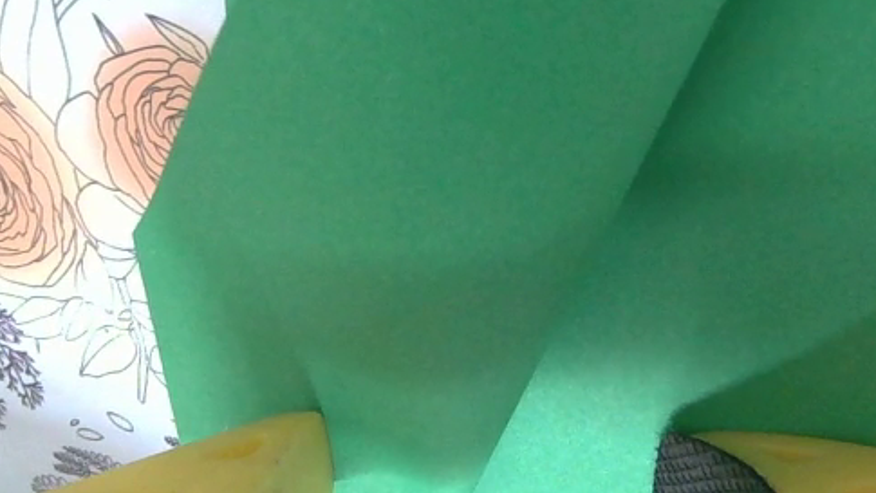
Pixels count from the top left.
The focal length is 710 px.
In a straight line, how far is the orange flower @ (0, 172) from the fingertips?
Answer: 89 millimeters.
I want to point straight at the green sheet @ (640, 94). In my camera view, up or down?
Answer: Up.
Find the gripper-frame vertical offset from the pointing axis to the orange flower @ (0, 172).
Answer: Up by 26 millimeters.
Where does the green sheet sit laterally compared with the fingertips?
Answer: Right by 11 millimeters.
